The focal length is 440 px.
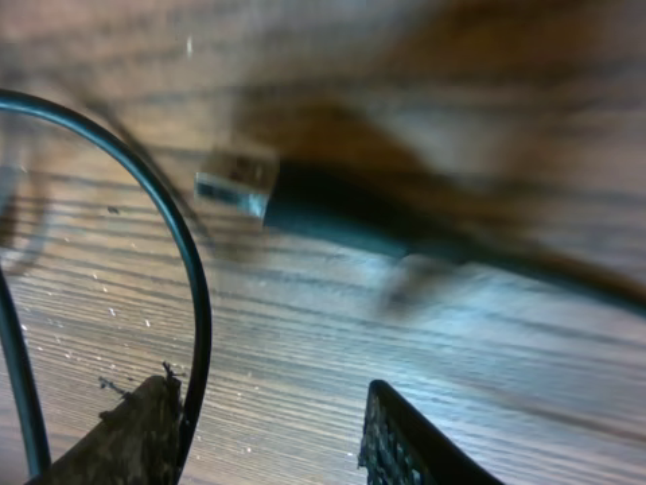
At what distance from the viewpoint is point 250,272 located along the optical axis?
0.349 feet

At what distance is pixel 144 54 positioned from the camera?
7.8 cm

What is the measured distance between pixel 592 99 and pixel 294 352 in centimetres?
8.8

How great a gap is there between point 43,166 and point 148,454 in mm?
75

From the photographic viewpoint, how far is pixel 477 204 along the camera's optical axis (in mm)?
82

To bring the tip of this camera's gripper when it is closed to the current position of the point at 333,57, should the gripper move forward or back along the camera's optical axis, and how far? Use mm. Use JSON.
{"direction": "back", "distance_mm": 23}

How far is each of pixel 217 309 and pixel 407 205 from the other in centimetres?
6.1

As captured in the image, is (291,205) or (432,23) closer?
(432,23)

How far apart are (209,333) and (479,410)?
0.239 ft

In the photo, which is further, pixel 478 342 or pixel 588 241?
pixel 478 342

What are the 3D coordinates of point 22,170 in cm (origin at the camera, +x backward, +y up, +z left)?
(-10.4, 1.8, 7.7)

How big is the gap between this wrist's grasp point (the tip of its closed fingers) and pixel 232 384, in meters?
0.051

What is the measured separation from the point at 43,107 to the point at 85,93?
11mm

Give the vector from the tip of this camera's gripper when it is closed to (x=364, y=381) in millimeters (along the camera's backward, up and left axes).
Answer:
(-27, -4, -21)

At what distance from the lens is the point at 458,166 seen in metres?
0.078

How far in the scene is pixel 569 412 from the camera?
0.109m

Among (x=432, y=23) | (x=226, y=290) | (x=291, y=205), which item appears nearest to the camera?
(x=432, y=23)

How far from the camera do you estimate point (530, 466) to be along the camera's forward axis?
12.6cm

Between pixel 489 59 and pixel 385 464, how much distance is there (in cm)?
7.0

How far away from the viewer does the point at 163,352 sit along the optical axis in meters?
0.139

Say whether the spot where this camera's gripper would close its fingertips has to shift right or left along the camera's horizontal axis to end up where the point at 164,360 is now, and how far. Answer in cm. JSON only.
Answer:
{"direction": "left", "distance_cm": 4.3}

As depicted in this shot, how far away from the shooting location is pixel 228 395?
0.476 feet

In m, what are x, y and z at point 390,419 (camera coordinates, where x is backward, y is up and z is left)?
(-0.077, -0.030, -0.011)

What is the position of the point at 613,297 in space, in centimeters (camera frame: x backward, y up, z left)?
(-8.7, -1.0, -5.4)

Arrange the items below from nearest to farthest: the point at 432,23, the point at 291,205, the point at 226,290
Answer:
1. the point at 432,23
2. the point at 291,205
3. the point at 226,290

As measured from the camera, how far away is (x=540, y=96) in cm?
6.9

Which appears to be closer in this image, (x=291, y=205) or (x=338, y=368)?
(x=291, y=205)
